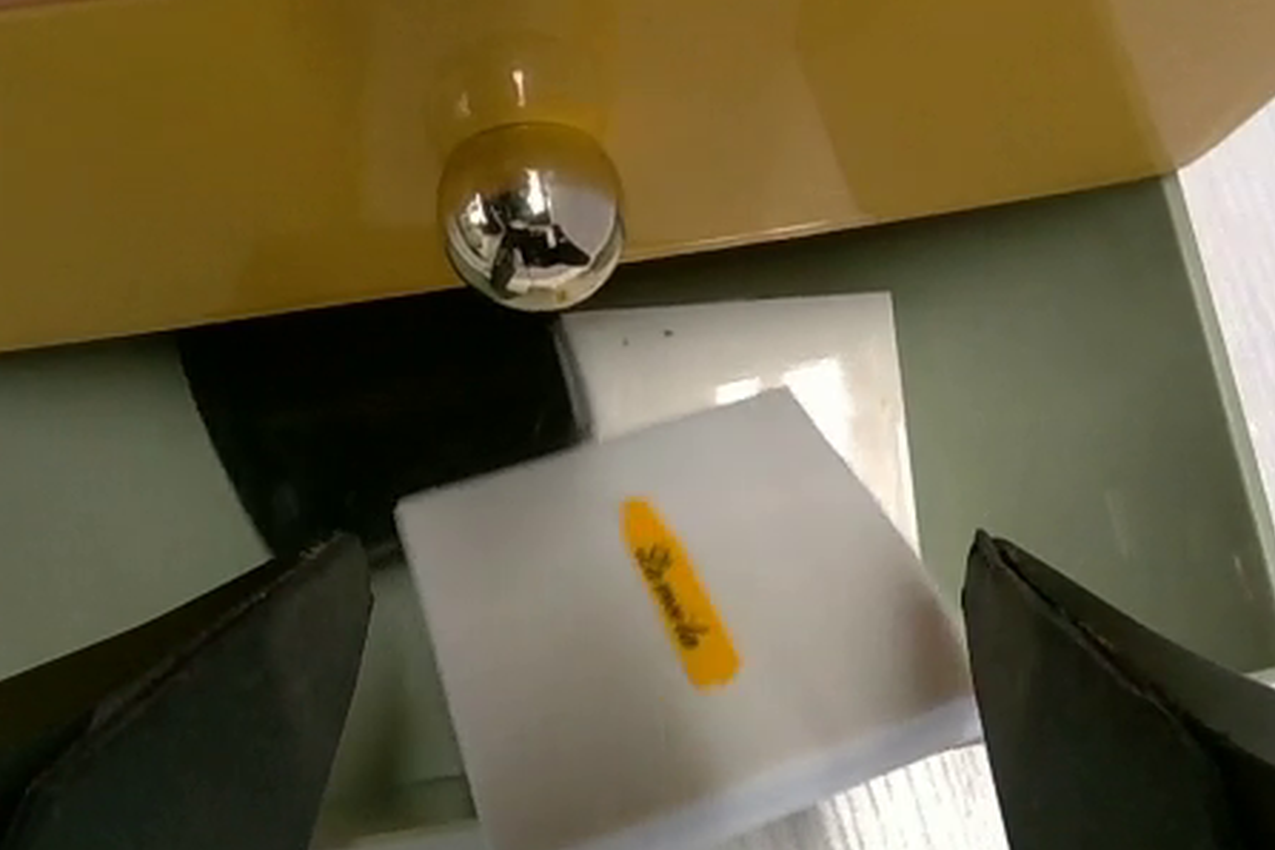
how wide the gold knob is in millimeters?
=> 22 millimeters
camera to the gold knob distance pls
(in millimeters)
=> 128 millimeters
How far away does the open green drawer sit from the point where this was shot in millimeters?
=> 191 millimeters
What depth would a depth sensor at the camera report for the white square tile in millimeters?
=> 166 millimeters
